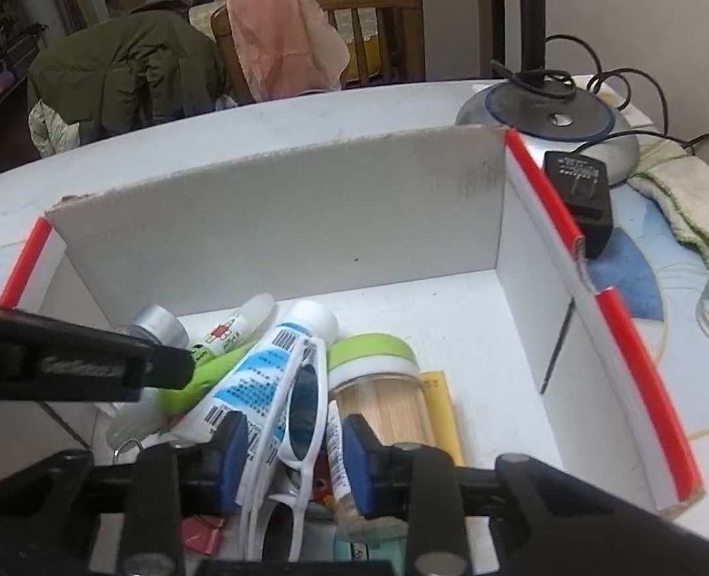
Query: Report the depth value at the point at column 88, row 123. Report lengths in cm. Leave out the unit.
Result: 116.8
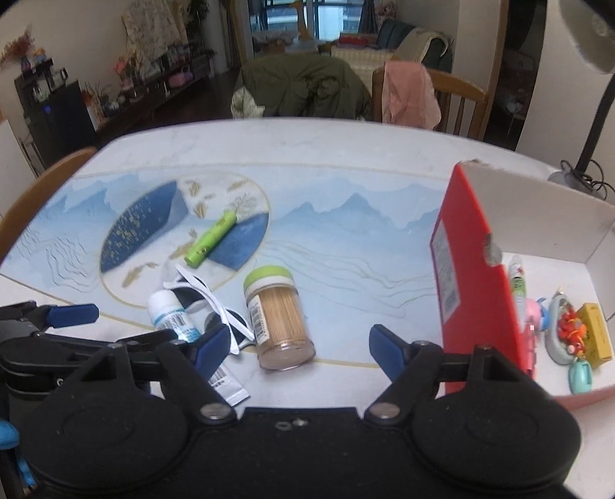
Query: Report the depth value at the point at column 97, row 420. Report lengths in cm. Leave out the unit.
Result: 4.3
